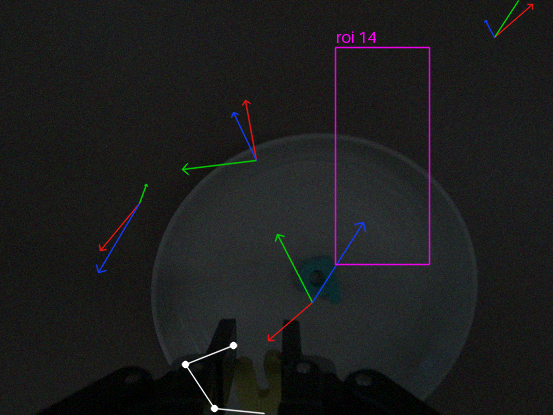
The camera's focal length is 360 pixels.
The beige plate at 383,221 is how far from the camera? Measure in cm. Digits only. 22.6
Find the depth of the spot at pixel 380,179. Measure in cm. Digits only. 21.7
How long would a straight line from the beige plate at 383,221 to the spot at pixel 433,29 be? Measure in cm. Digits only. 12.1
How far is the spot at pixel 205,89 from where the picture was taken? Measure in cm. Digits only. 21.7
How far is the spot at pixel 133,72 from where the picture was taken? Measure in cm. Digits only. 21.5
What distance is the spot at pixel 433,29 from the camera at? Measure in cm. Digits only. 21.5
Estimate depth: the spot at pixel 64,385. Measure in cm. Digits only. 24.4
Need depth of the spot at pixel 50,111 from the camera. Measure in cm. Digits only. 21.7
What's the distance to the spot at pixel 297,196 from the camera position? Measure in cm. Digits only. 22.3
